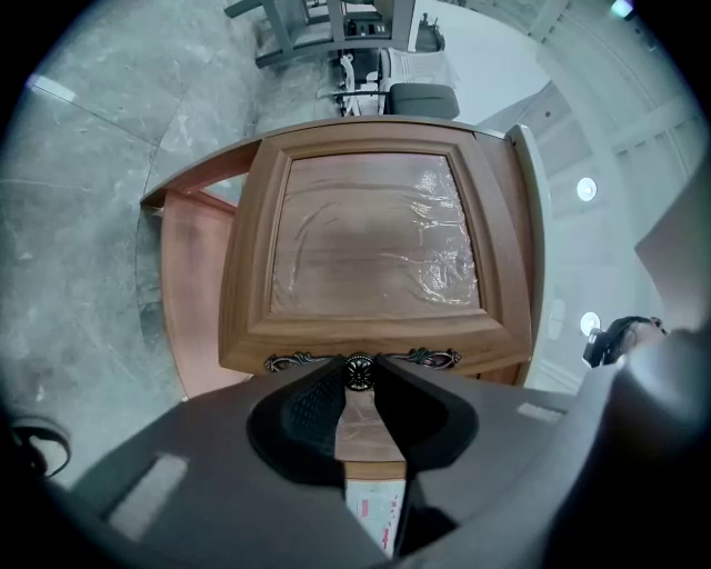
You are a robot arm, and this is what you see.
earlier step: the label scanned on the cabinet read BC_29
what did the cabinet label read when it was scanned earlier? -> BC_29
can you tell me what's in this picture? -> a fisheye view of a black gripper at the ornate metal handle of a wooden cabinet door, with a grey floor and some furniture in the background.
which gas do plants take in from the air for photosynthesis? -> carbon dioxide
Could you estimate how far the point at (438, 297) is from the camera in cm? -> 12.7 cm
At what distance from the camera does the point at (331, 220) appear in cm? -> 14.0 cm
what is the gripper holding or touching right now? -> the ornate metal handle
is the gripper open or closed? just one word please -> closed
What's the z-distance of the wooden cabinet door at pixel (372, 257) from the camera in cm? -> 13.3 cm
